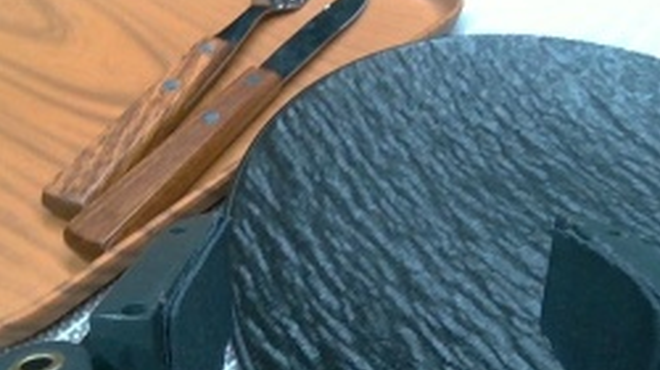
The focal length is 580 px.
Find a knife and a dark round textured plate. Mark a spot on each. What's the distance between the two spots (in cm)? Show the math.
Knife: at (154, 183), depth ≈ 16.6 cm
Dark round textured plate: at (468, 138), depth ≈ 19.4 cm
Offset in the image plane ≈ 9.9 cm
Depth offset = 19.4 - 16.6 = 2.8 cm
Distance = √(offset in the image plane² + depth offset²) = √(9.9² + 2.8²) = 10.3 cm
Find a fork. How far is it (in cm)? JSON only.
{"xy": [159, 109], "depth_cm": 19.1}
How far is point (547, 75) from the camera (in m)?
0.21
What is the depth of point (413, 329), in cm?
14.0
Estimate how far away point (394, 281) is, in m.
0.15
